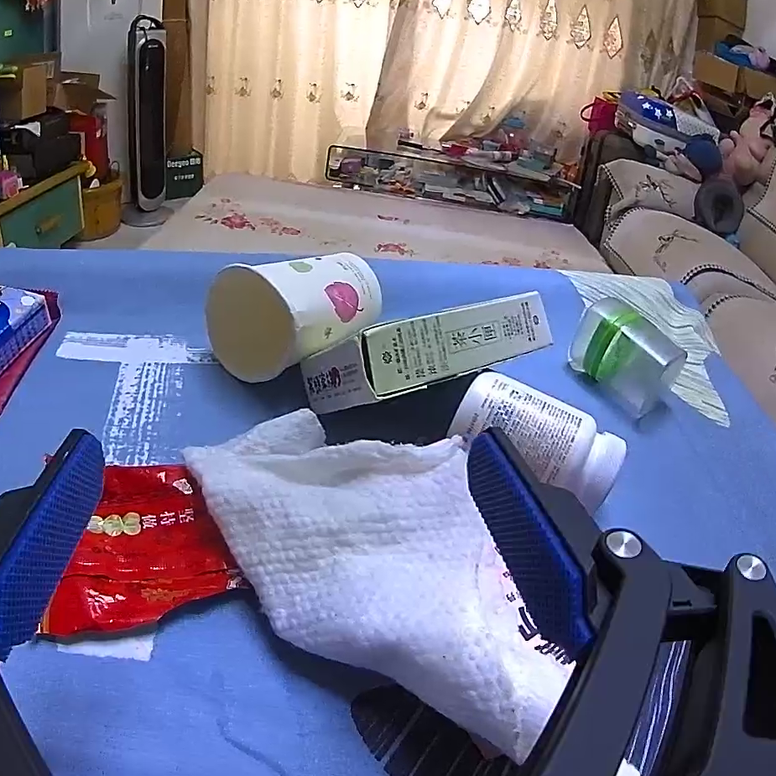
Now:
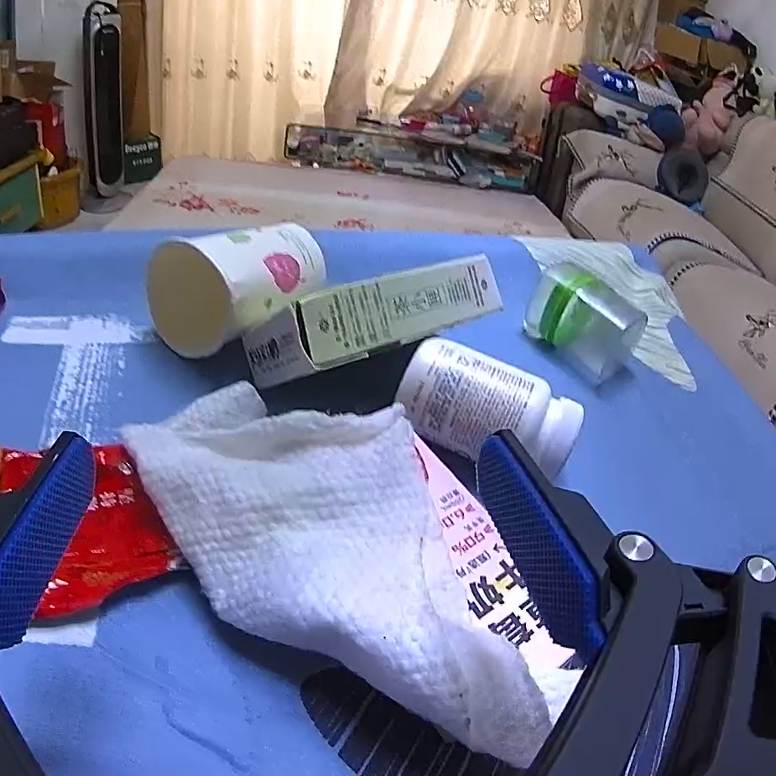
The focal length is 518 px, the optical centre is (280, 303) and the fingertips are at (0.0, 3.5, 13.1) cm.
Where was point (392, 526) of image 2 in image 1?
[450, 552]
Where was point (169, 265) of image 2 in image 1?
[232, 291]
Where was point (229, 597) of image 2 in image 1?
[290, 617]
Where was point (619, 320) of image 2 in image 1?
[661, 356]
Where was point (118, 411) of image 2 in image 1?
[177, 431]
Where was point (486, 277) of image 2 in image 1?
[538, 313]
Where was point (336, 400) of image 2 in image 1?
[395, 430]
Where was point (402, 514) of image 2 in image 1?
[459, 541]
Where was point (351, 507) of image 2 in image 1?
[412, 534]
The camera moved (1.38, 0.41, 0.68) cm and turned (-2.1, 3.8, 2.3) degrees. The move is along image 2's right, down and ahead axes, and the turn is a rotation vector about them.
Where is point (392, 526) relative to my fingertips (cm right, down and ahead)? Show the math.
Match in image 1: (450, 552)
Lens distortion: too large to triangulate
Depth ~ 14.6 cm
Right of the camera ~ 3.4 cm
Down from the camera ~ 6.8 cm
Offset = (right, down, depth) - fingertips = (3.4, 6.8, 14.6) - (0.0, 3.5, 13.1) = (3.4, 3.3, 1.5) cm
Is that point where the fingertips would close? no
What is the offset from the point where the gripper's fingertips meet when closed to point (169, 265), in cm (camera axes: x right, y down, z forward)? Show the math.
Match in image 1: (232, 291)
Lens distortion: too large to triangulate
Depth ~ 26.7 cm
Right of the camera = (x - centre x) * depth / focal length = (169 - 280) * 26.7 / 518 = -5.7 cm
Down from the camera = (y - centre y) * depth / focal length = (265 - 303) * 26.7 / 518 = -2.0 cm
Offset = (right, down, depth) - fingertips = (-5.7, -2.0, 26.7) - (0.0, 3.5, 13.1) = (-5.7, -5.5, 13.6) cm
Is that point where the fingertips would close? no
